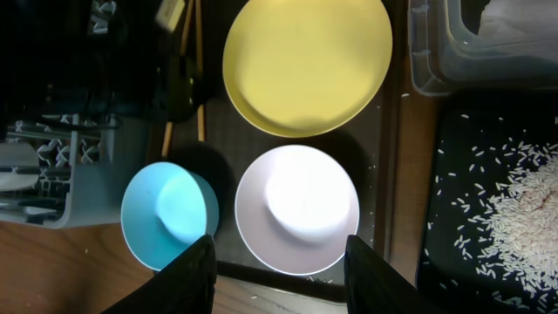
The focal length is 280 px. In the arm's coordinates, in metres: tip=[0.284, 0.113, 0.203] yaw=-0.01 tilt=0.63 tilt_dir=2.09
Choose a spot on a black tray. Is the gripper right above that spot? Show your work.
Black tray: pixel (527, 109)
Going straight down, the gripper lands at: (346, 211)
Error right in the image: about 0.155 m
Error up in the image: about 0.093 m
Image right, in the arm's axes = (cos(yaw), sin(yaw)) = (cos(-0.01), sin(-0.01)) = (1.000, -0.010)
Image up, in the arm's axes = (-sin(yaw), cos(yaw)) = (0.010, 1.000)
Move = error right * image right + error up * image up = 0.155 * (1.000, -0.010) + 0.093 * (0.010, 1.000) = (0.156, 0.091) m
New position = tip + move = (0.284, 0.113) + (0.156, 0.091) = (0.440, 0.204) m
Distance to move = sqrt(0.156^2 + 0.091^2) = 0.181 m
Lined up (within 0.02 m)? 0.181 >= 0.02, so no
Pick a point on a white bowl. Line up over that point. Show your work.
White bowl: pixel (297, 222)
Going straight down, the gripper lands at: (346, 211)
Error right in the image: about -0.053 m
Error up in the image: about -0.015 m
Image right, in the arm's axes = (cos(yaw), sin(yaw)) = (cos(-0.01), sin(-0.01)) = (1.000, -0.010)
Image up, in the arm's axes = (-sin(yaw), cos(yaw)) = (0.010, 1.000)
Move = error right * image right + error up * image up = -0.053 * (1.000, -0.010) + (-0.015) * (0.010, 1.000) = (-0.053, -0.014) m
New position = tip + move = (0.284, 0.113) + (-0.053, -0.014) = (0.231, 0.099) m
Distance to move = sqrt((-0.053)^2 + (-0.014)^2) = 0.055 m
Lined up before moving (within 0.02 m)? 0.055 >= 0.02, so no
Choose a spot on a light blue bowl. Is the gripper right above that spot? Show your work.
Light blue bowl: pixel (169, 214)
Going straight down, the gripper lands at: (346, 211)
Error right in the image: about -0.224 m
Error up in the image: about -0.012 m
Image right, in the arm's axes = (cos(yaw), sin(yaw)) = (cos(-0.01), sin(-0.01)) = (1.000, -0.010)
Image up, in the arm's axes = (-sin(yaw), cos(yaw)) = (0.010, 1.000)
Move = error right * image right + error up * image up = -0.224 * (1.000, -0.010) + (-0.012) * (0.010, 1.000) = (-0.224, -0.010) m
New position = tip + move = (0.284, 0.113) + (-0.224, -0.010) = (0.060, 0.103) m
Distance to move = sqrt((-0.224)^2 + (-0.010)^2) = 0.224 m
Lined up (within 0.02 m)? 0.224 >= 0.02, so no
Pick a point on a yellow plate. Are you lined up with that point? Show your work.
Yellow plate: pixel (307, 58)
Going straight down, the gripper lands at: (346, 211)
Error right in the image: about -0.041 m
Error up in the image: about 0.167 m
Image right, in the arm's axes = (cos(yaw), sin(yaw)) = (cos(-0.01), sin(-0.01)) = (1.000, -0.010)
Image up, in the arm's axes = (-sin(yaw), cos(yaw)) = (0.010, 1.000)
Move = error right * image right + error up * image up = -0.041 * (1.000, -0.010) + 0.167 * (0.010, 1.000) = (-0.039, 0.167) m
New position = tip + move = (0.284, 0.113) + (-0.039, 0.167) = (0.245, 0.280) m
Distance to move = sqrt((-0.039)^2 + 0.167^2) = 0.171 m
Lined up (within 0.02 m)? 0.171 >= 0.02, so no
